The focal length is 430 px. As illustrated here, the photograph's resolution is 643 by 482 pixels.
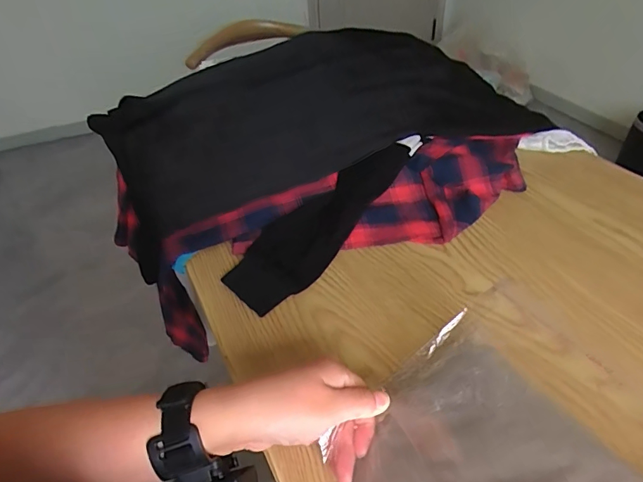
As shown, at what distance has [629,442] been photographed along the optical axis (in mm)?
332

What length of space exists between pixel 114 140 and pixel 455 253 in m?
0.545

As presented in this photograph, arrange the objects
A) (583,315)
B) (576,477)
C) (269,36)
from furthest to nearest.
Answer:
(269,36) → (583,315) → (576,477)

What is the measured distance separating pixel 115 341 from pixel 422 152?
1.258 meters

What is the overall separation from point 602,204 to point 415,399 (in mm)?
408

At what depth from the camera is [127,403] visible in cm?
29.6

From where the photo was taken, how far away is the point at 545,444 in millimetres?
290

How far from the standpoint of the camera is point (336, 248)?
1.661 ft

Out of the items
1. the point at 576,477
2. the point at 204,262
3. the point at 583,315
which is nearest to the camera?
the point at 576,477

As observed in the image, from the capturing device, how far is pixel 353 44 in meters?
0.742

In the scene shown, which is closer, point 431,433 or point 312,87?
point 431,433

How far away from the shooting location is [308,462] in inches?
13.26

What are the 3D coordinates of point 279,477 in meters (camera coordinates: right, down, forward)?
(-0.033, 0.185, 0.332)

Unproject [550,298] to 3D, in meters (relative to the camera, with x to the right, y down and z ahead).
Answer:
(0.237, 0.060, 0.445)

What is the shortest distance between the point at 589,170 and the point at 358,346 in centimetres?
45.4

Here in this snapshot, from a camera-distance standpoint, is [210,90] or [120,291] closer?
[210,90]

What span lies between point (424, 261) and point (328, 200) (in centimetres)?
14.4

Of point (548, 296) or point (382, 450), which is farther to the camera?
point (548, 296)

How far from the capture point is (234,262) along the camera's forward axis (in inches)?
19.99

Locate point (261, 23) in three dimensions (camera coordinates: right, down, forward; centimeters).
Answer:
(-18.4, -66.5, 130.7)

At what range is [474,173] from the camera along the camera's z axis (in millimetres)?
569

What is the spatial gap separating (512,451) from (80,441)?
289mm

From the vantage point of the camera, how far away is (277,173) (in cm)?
56.5
